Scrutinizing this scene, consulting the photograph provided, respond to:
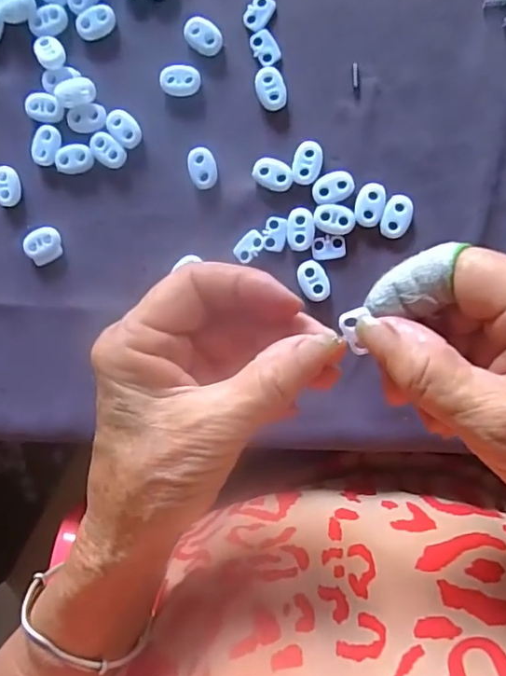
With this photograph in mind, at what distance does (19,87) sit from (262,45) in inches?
5.63

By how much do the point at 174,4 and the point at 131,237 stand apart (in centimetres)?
13.0

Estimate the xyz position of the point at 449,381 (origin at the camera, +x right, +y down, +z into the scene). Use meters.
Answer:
(0.063, 0.014, 0.171)

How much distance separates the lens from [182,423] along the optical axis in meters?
0.191

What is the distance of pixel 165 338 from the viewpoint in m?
0.202

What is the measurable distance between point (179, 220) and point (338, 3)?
0.471 feet

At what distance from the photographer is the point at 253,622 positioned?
0.725ft

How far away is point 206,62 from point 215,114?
0.028 m

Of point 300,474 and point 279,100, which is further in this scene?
point 300,474

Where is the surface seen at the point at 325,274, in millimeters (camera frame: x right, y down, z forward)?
(40, -35, 299)

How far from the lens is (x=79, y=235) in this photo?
31.7 cm

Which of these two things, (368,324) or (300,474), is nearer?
(368,324)

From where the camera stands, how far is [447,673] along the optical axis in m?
0.197

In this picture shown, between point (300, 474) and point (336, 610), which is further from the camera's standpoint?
point (300, 474)

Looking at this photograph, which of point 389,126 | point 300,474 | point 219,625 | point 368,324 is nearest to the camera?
point 368,324

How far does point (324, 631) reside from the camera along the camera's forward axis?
22.1 centimetres

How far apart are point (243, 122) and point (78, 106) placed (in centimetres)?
9.4

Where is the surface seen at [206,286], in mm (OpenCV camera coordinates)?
(-18, -19, 204)

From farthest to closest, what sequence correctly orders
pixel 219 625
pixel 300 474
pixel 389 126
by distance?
pixel 300 474, pixel 389 126, pixel 219 625

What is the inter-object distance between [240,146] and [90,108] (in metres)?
0.088

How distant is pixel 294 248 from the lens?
29.9 centimetres

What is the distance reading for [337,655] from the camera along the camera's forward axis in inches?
8.33

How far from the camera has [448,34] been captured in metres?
0.284
